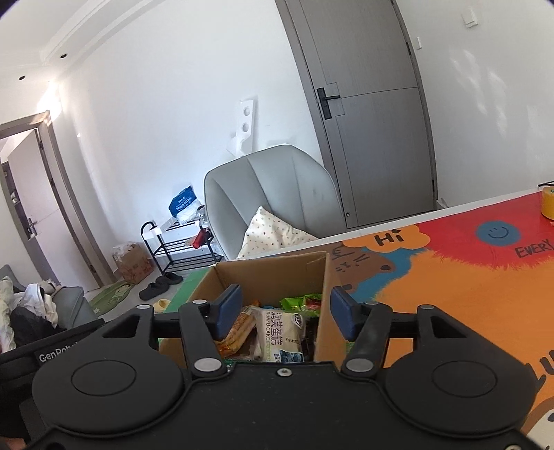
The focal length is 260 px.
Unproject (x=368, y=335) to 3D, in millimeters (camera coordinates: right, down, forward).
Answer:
(26, 32, 71)

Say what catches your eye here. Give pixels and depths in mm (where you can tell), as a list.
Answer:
- tape roll (547, 203)
- orange wrapper (238, 332): 275 mm
- cardboard box (274, 273): 307 mm
- cake packet (279, 333): 235 mm

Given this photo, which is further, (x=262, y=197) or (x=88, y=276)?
(x=88, y=276)

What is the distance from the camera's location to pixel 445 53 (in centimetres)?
98.8

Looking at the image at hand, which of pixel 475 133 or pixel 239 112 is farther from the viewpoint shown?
pixel 239 112

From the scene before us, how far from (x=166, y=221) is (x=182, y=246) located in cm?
27.5

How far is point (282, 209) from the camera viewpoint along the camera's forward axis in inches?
36.55

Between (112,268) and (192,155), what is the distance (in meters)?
1.549

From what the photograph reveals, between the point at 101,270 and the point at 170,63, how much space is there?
6.963 ft

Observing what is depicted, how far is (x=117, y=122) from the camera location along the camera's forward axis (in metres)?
1.774

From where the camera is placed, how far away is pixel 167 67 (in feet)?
5.135

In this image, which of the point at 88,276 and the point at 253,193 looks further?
the point at 88,276

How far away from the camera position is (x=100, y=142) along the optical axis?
6.104 feet

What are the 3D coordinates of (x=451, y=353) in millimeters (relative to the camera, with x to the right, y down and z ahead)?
(45, 34, 53)

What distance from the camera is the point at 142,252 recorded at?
224.6 centimetres

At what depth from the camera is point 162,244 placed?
219.5 cm

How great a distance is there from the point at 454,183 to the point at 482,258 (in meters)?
1.444

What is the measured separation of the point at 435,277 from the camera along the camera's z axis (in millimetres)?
322
